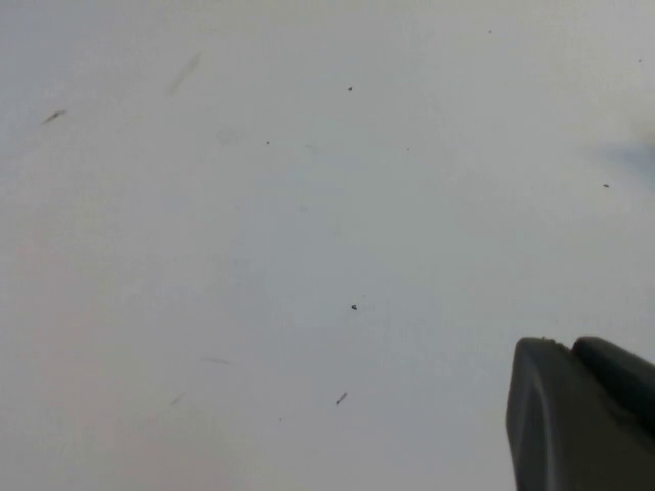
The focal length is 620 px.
- whether the spot at (23, 423) is farther from the viewer than the spot at (436, 34)
- no
- Which would the camera see as farther away: the spot at (345, 459) or the spot at (512, 280)?
- the spot at (512, 280)
- Taking the spot at (143, 179) as the closer one, how much farther is the spot at (537, 69)? Answer in mm.
- about 69 mm
- If I'm looking through this camera, how far away is the spot at (55, 139)? Answer in mm.
- about 363 mm
- Measure the straight-line distance from the spot at (345, 459) to the spot at (436, 34). Answer in mm.
- about 327 mm
